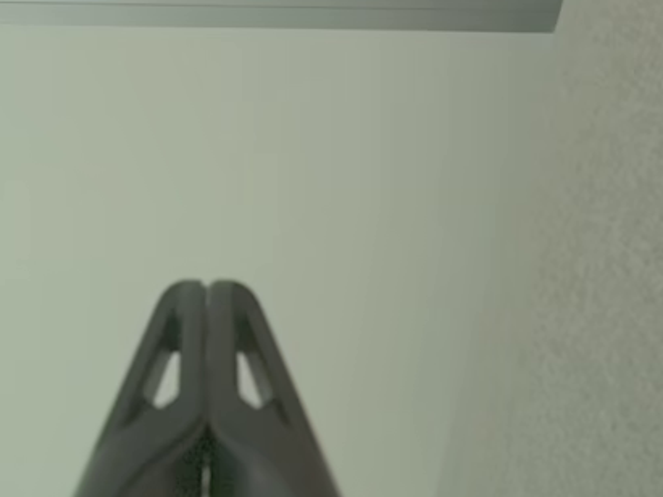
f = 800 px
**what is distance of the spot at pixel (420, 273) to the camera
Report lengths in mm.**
834 mm

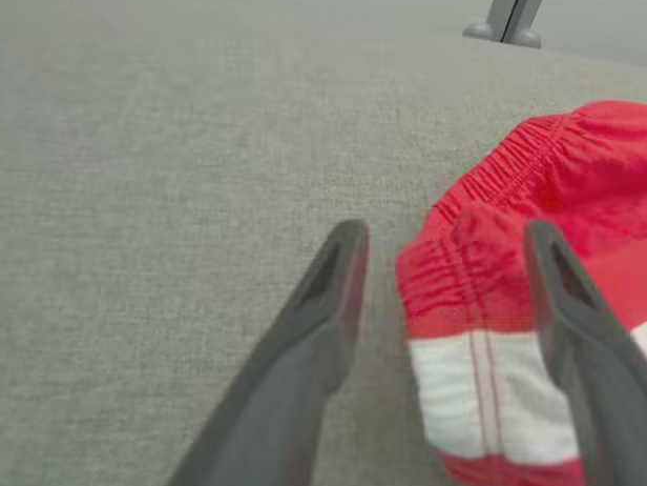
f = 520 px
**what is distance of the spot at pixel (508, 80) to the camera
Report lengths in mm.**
303 mm

